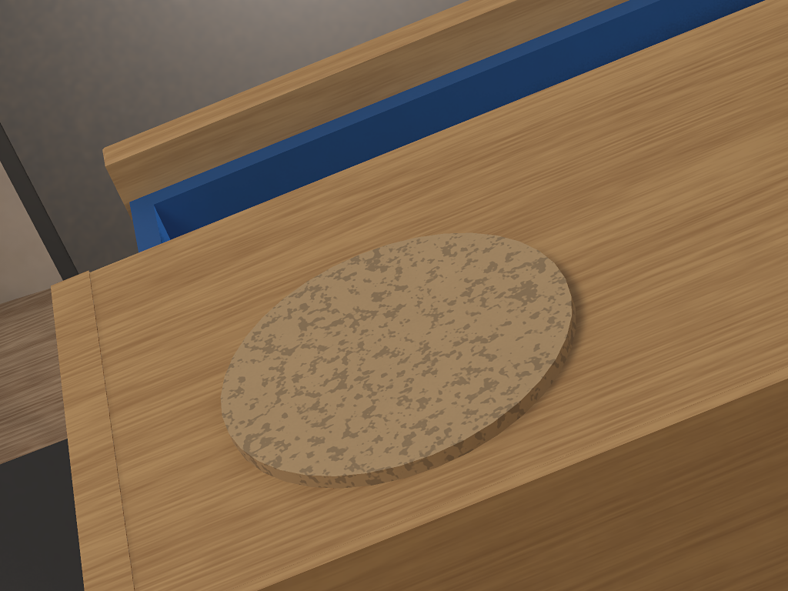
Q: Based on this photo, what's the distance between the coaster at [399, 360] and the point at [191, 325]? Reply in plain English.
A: Measured point to point, the coaster at [399, 360] and the point at [191, 325] are 3.1 inches apart.
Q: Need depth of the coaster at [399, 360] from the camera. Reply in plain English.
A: The camera is separated from the coaster at [399, 360] by 20.7 inches.
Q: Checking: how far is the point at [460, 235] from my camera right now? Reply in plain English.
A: By my estimate, the point at [460, 235] is 22.1 inches from the camera.
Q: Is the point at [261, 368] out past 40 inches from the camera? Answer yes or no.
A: No
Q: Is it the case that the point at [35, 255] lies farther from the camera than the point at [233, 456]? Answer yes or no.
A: Yes
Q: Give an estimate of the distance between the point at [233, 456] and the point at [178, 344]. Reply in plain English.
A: Straight-line distance, the point at [233, 456] to the point at [178, 344]: 2.3 inches.
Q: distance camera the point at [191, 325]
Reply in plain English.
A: The range from the camera to the point at [191, 325] is 22.7 inches.
